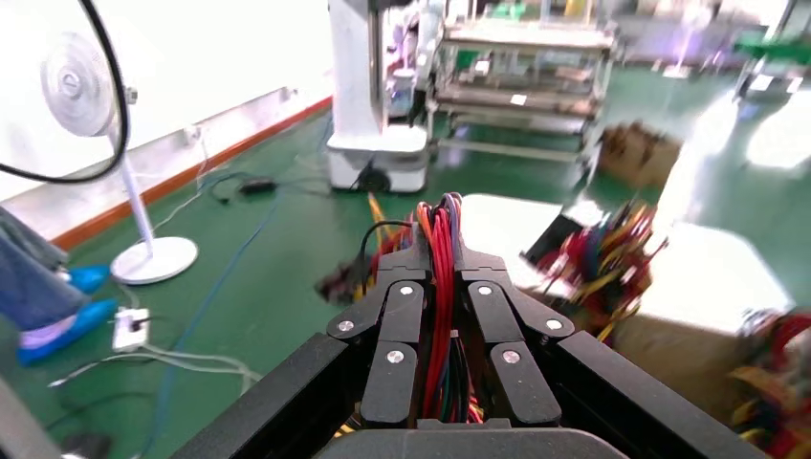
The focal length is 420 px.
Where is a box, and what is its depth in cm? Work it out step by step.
Pixel: (640, 152)
Edge pixels: (600, 138), (670, 170)
Size in the image = sqrt((670 - 600)^2 + (170 - 138)^2) = 77 px
Real size ≈ 50.0 cm
Depth = focal length * real size / size in the image = 420 * 50.0 / 77 = 272.7 cm
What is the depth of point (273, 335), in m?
1.707
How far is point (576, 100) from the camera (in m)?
2.876
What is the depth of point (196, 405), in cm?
143.5
